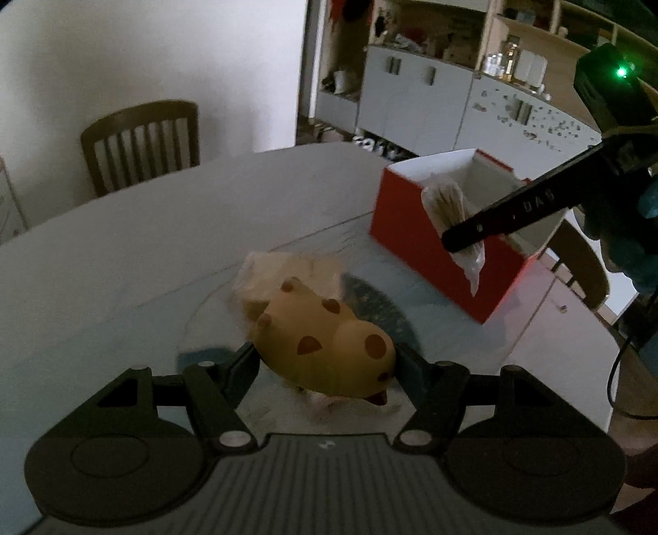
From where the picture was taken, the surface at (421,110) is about 202.9 cm away.
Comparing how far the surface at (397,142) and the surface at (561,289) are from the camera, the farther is the surface at (397,142).
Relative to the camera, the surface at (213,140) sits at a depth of 114.4 cm.
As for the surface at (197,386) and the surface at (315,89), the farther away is the surface at (315,89).
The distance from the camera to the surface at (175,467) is 4.4 cm.
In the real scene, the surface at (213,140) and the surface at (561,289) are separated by 128.7 cm, point to point.
